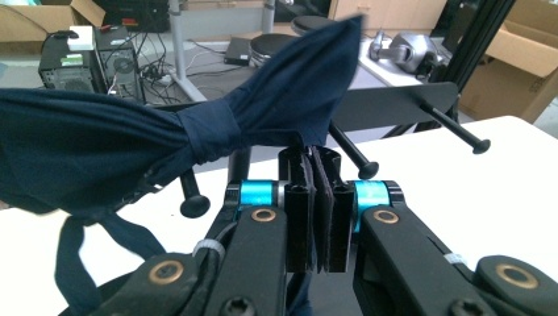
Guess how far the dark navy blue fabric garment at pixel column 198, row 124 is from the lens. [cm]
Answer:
9.3 centimetres
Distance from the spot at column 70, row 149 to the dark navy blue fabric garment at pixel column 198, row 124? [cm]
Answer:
3.8 centimetres
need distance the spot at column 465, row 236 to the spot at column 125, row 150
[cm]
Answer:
36.6 centimetres
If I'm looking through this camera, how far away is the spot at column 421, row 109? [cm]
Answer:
15.8 centimetres
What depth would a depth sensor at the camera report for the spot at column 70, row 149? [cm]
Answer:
8.5 centimetres
